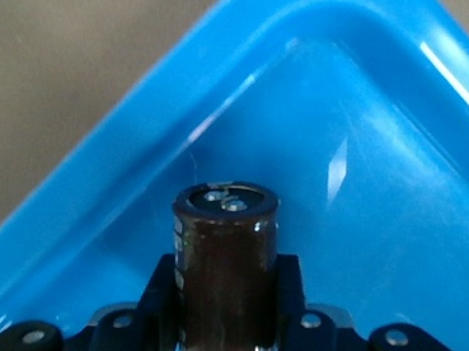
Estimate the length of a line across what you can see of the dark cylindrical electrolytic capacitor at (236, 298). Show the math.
Real size: about 2.7 cm
Endpoints: (179, 298), (275, 298)
Apparent size = 275 - 179 = 96 px
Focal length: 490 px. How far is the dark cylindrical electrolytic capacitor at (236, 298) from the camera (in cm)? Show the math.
Depth = focal length * real size / apparent size = 490 * 2.7 / 96 = 13.8 cm
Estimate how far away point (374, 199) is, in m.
0.165
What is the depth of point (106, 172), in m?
0.127
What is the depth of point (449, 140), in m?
0.153
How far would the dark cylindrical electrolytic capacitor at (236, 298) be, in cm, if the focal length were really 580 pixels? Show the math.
Depth = focal length * real size / apparent size = 580 * 2.7 / 96 = 16.3 cm
